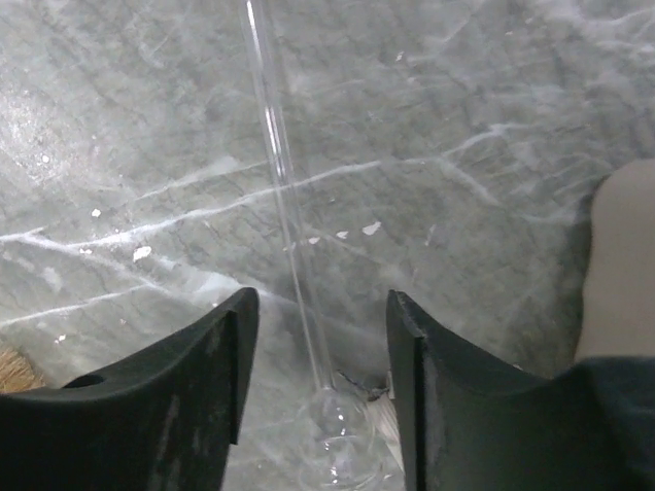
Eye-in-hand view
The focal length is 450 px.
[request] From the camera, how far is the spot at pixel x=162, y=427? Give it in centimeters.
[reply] 7.0 cm
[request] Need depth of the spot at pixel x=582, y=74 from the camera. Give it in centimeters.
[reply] 15.5 cm
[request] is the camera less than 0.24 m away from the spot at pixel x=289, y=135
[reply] yes
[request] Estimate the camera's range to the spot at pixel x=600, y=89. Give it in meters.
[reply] 0.157 m
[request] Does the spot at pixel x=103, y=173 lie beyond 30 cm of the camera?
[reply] no
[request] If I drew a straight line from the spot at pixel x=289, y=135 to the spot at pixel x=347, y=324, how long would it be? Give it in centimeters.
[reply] 7.4 cm
